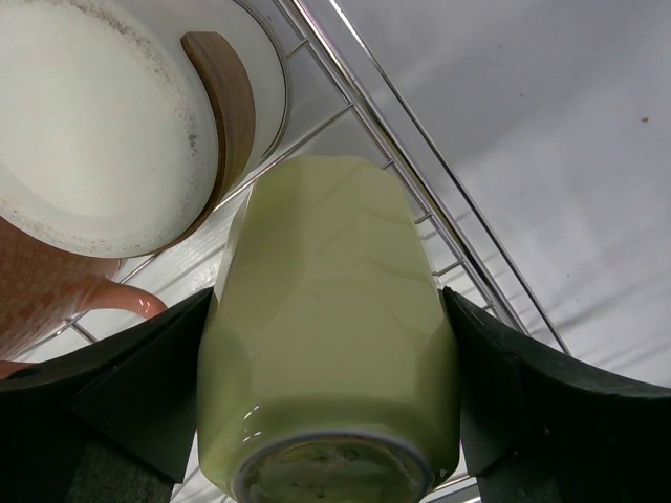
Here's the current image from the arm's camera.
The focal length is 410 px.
how much further forward from the fingertips to the brown cup located at (225, 105)
=> About 0.8 centimeters, forward only.
Compute the depth of the pink mug located at (42, 304) in camera coordinates.
=> The camera is 14.5 centimeters from the pink mug located at (42, 304).
Verify: TCP axis passes within 5 centimeters of the brown cup located at (225, 105). True or false?
=> false
What lateral offset separates the pink mug located at (42, 304) from the gripper's fingertips?
=> 10.2 centimeters to the left to line up with the pink mug located at (42, 304).
